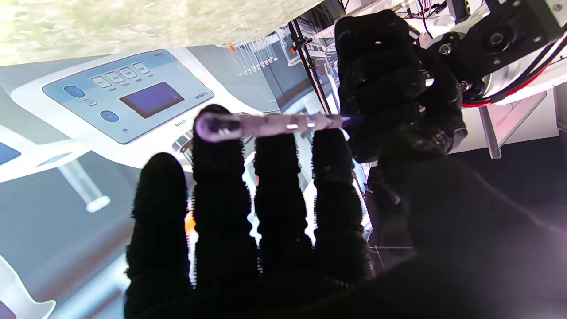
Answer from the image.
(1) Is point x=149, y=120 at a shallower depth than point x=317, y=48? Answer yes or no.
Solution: Yes.
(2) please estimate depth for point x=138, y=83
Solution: Looks like 56.6 centimetres.
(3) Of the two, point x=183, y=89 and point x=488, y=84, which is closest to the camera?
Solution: That's point x=488, y=84.
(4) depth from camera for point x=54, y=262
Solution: Around 38.1 centimetres.
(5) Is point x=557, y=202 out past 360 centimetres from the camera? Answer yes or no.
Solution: No.
